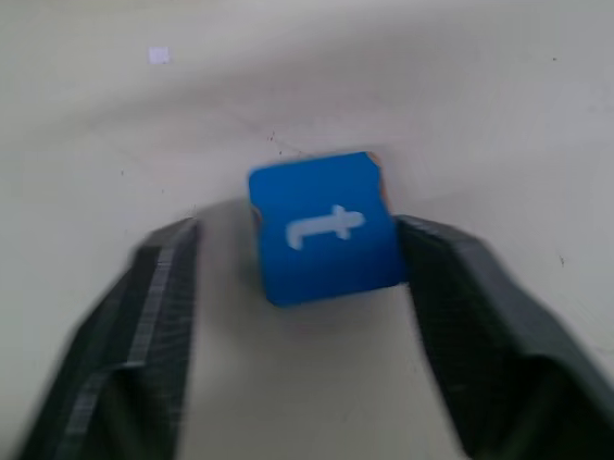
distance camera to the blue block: 9.6 cm
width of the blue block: 3.1 cm
